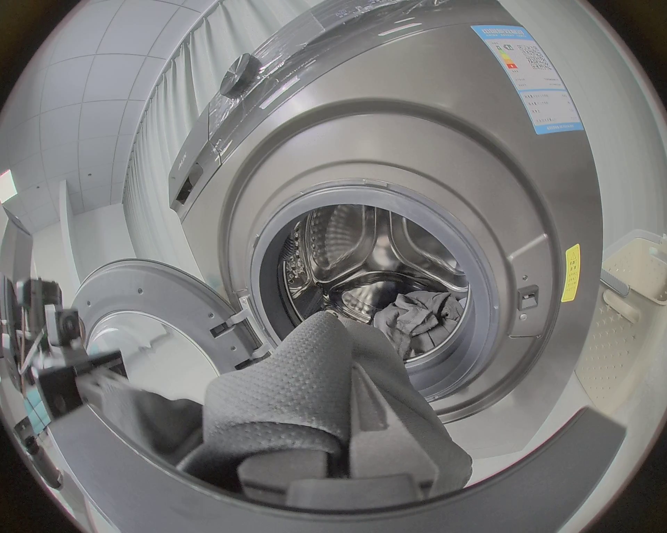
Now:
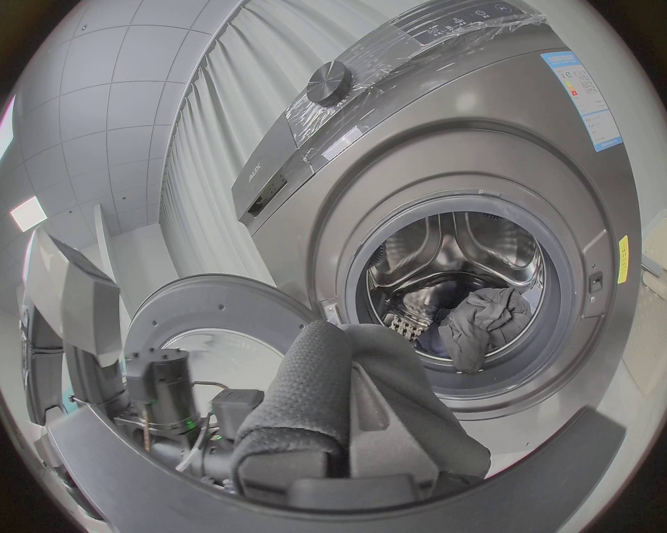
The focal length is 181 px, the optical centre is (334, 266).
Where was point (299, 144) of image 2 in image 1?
[210, 136]
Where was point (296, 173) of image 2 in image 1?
[209, 163]
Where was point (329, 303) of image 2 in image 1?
[243, 295]
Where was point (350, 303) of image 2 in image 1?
[256, 294]
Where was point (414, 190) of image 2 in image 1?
[303, 180]
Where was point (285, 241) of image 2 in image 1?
[204, 230]
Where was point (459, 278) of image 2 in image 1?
[396, 279]
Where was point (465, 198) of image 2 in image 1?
[351, 188]
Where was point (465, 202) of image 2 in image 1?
[351, 193]
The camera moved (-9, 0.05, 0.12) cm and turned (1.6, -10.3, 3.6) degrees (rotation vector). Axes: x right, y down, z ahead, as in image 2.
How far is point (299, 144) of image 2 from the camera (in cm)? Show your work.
Match in image 1: (210, 136)
Lens distortion: too large to triangulate
Depth ≈ 20.4 cm
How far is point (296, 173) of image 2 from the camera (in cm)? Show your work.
Match in image 1: (209, 163)
Lens distortion: too large to triangulate
Depth ≈ 23.0 cm
